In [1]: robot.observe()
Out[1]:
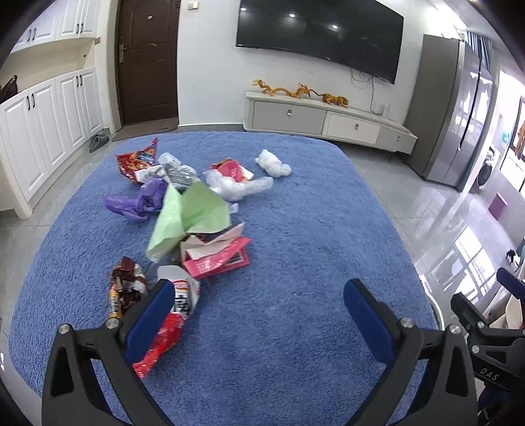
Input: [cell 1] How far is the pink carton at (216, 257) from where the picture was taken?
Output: 0.171m.
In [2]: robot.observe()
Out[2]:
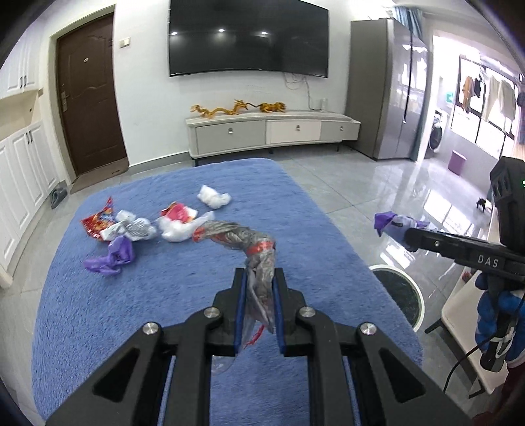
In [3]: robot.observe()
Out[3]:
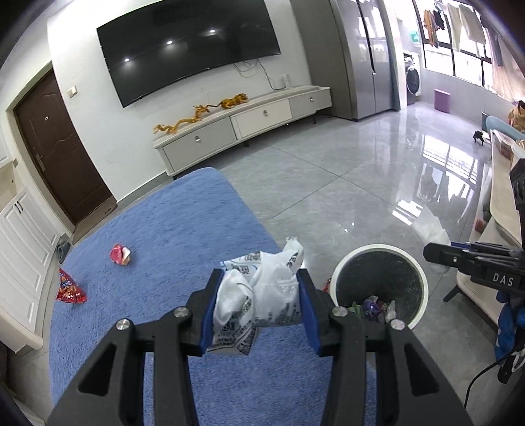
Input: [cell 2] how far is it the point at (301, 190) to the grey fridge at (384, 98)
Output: 1.944m.
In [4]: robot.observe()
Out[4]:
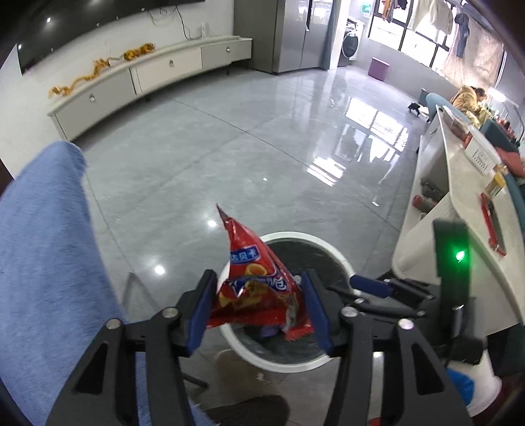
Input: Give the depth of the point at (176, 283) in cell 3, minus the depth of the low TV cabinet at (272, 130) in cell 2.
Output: -1.331m.
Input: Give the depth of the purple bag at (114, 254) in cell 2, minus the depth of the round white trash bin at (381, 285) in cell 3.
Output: -0.246m.
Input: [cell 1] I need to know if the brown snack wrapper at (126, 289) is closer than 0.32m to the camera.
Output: Yes.
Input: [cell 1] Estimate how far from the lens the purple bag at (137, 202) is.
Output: 0.220m.
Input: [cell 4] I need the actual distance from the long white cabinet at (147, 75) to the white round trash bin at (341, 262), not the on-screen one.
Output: 1.561m.
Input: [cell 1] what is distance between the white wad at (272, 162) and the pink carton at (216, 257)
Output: 0.182m.
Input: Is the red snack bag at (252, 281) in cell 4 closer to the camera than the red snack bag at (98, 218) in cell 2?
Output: Yes.
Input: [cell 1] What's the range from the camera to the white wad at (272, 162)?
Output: 0.295m.
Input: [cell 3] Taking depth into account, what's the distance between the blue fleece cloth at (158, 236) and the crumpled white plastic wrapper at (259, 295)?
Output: 0.321m.
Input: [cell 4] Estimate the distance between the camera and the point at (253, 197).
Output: 0.726m.
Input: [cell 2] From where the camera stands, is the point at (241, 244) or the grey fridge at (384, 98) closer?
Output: The point at (241, 244).
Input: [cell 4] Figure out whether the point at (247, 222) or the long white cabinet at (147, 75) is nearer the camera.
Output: The point at (247, 222).
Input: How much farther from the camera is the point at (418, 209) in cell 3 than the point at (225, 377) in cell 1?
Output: 0.669m.
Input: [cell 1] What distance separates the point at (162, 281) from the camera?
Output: 0.094m.
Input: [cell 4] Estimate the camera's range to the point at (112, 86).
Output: 0.814m.
